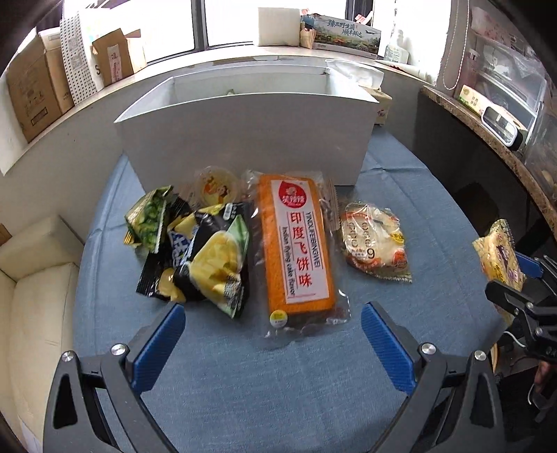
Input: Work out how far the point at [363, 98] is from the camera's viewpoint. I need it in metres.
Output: The point at [363, 98] sits about 0.194 metres away.
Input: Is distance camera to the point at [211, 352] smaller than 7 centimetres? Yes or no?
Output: No.
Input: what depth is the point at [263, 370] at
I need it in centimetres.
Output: Close to 14.8 centimetres.
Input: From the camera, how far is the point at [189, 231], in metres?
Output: It's roughly 0.174 metres from the lens.
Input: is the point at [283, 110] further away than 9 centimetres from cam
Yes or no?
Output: Yes.
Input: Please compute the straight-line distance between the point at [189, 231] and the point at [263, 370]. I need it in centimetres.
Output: They're about 13.0 centimetres apart.
